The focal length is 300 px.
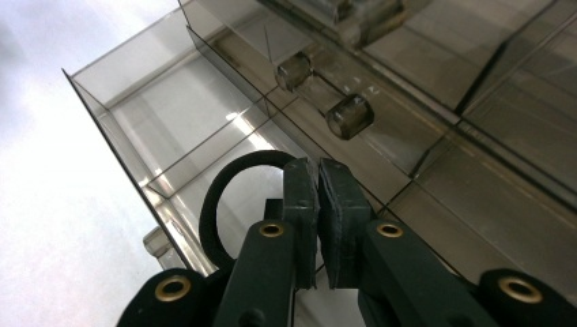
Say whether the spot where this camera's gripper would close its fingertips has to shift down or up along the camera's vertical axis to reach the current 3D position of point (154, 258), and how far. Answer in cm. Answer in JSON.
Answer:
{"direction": "down", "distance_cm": 3.5}

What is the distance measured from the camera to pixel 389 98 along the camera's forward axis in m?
0.076

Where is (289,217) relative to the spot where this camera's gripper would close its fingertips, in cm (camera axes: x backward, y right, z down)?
(3.6, -0.9, 0.7)

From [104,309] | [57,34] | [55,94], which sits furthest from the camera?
[57,34]

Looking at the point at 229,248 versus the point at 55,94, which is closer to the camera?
the point at 229,248

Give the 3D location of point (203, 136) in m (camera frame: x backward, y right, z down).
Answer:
(-0.155, -0.044, -0.014)

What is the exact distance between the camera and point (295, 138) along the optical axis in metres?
0.144

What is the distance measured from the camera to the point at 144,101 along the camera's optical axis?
17.1 cm

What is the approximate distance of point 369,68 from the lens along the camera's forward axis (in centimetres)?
7.5

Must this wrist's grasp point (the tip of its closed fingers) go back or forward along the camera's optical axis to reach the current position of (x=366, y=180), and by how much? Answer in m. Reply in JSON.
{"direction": "forward", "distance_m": 0.019}

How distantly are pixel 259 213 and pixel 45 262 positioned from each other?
0.098 meters

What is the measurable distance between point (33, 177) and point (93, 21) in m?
0.127

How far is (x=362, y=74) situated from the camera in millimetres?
79

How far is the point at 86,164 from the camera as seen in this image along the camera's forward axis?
0.155 meters

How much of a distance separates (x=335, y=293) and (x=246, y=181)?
0.202ft

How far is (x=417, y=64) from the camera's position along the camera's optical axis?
0.063 m

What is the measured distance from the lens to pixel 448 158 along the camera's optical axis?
0.073m

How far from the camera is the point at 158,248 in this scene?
0.360ft

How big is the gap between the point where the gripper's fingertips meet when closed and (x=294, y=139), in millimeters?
38

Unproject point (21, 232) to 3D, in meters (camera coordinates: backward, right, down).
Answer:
(-0.140, -0.127, 0.033)

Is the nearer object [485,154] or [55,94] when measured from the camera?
[485,154]

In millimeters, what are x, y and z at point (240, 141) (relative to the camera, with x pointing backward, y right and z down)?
(-151, -24, -11)

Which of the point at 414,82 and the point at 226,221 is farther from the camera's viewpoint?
the point at 226,221

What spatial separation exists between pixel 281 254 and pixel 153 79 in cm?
15.8

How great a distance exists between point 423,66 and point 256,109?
0.353 feet

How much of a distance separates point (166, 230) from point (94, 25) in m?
0.188

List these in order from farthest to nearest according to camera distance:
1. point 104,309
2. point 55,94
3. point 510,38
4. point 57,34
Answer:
point 57,34 → point 55,94 → point 104,309 → point 510,38
